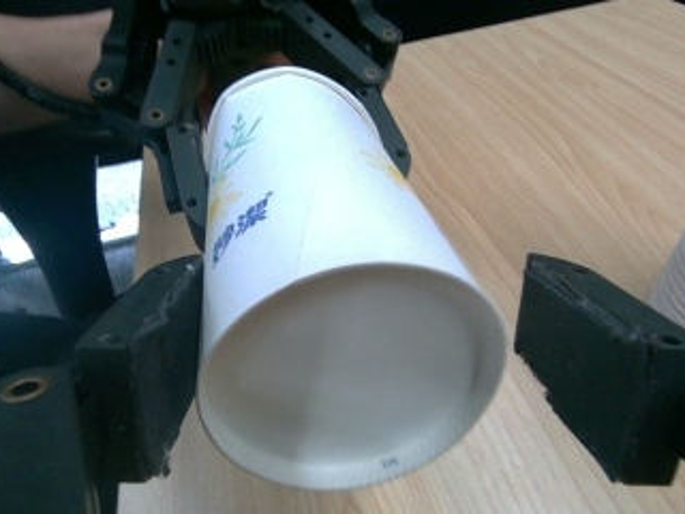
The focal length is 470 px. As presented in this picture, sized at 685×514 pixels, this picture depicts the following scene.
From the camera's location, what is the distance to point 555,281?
0.088 metres

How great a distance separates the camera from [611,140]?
1.191 ft

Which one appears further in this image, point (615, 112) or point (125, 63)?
point (615, 112)

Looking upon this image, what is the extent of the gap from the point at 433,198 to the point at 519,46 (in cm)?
27.5

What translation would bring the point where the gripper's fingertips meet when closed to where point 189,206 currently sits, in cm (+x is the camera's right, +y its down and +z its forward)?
(-5.0, -2.1, 2.5)

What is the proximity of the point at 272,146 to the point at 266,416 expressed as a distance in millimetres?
53

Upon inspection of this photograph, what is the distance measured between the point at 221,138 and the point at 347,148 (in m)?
0.036

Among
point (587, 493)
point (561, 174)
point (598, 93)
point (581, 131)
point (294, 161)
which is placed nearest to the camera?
point (294, 161)

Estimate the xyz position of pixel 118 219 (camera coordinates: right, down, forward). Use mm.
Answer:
(-659, -110, 1338)

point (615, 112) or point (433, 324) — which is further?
point (615, 112)

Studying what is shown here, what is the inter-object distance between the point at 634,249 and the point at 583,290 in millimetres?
239

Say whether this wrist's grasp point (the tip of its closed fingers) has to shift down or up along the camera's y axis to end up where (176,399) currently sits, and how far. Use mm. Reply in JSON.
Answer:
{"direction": "down", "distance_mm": 17}

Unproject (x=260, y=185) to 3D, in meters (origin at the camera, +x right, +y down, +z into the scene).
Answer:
(-0.019, -0.016, 0.105)

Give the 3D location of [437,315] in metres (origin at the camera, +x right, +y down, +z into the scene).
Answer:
(0.015, 0.009, 0.074)

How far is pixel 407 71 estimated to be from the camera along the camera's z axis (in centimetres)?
48.0

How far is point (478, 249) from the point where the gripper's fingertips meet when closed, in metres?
0.198

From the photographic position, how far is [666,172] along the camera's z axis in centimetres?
33.0

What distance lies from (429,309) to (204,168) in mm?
95

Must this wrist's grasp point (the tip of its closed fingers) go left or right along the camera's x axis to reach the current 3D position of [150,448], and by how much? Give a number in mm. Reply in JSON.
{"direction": "left", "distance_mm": 32}

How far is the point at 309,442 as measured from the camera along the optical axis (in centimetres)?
10.0

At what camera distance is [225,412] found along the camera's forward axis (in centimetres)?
7.7

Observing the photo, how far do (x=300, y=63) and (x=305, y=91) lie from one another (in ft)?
0.224

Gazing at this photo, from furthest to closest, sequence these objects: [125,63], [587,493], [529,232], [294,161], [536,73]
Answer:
[536,73] → [529,232] → [587,493] → [125,63] → [294,161]

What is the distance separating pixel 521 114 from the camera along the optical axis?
0.402 metres

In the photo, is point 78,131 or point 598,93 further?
point 598,93

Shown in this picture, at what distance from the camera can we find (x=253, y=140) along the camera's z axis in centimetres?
10.2

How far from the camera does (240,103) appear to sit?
0.127 m
